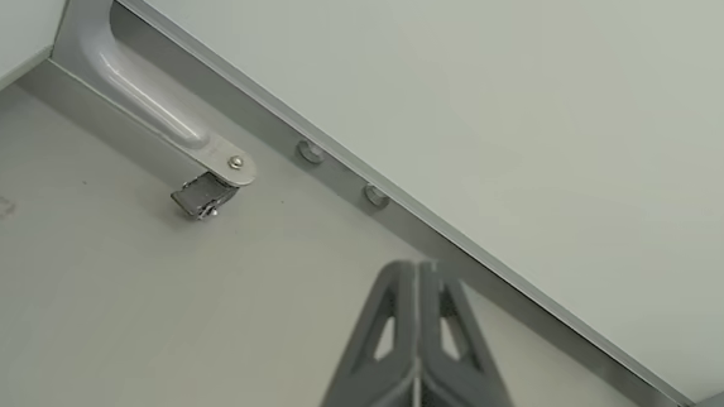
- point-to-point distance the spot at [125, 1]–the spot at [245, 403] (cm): 43
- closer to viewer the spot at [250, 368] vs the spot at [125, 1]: spot at [250, 368]
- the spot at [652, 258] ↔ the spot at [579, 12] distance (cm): 31
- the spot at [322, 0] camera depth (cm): 61
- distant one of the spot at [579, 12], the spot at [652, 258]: spot at [652, 258]
